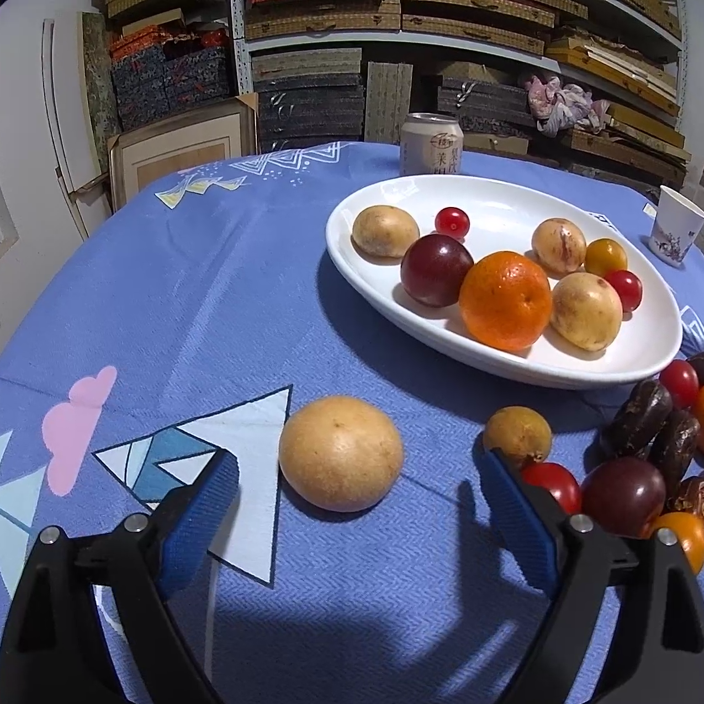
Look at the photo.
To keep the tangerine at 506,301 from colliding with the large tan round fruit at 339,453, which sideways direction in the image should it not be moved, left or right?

left

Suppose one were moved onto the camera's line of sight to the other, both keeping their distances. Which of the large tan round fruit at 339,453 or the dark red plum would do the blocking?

the large tan round fruit

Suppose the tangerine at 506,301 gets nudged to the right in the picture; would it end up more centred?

no

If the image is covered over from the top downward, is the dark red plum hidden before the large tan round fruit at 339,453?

yes

